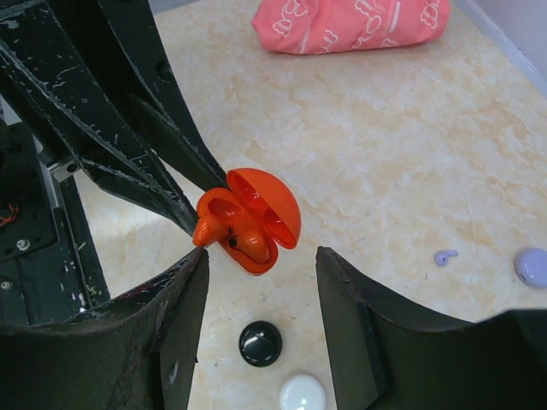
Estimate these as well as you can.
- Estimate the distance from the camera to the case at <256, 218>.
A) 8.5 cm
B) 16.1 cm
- B)
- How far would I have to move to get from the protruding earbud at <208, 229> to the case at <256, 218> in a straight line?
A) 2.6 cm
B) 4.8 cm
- A)
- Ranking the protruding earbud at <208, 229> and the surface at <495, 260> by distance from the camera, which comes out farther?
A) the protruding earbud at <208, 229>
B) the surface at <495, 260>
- B)
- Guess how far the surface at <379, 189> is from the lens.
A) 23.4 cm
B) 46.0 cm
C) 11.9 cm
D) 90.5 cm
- B)
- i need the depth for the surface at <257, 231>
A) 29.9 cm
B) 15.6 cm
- B)
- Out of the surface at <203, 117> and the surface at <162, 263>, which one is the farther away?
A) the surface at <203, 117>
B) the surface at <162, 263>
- A)
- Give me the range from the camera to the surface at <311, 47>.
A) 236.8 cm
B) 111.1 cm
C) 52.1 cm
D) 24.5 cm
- C)
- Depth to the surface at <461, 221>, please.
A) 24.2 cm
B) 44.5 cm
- B)
